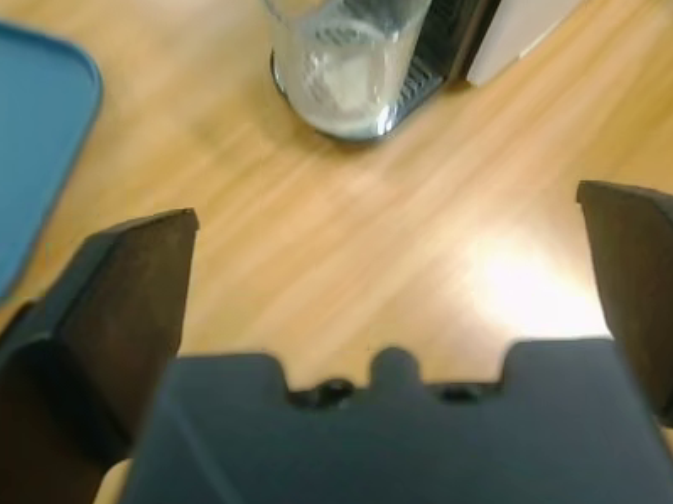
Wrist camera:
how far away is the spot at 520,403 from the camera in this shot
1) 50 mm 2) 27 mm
1
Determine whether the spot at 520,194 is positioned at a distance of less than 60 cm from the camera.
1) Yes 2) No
1
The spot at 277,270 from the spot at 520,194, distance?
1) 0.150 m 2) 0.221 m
1
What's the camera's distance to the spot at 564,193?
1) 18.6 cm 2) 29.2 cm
2
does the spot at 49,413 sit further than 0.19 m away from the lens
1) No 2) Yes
1
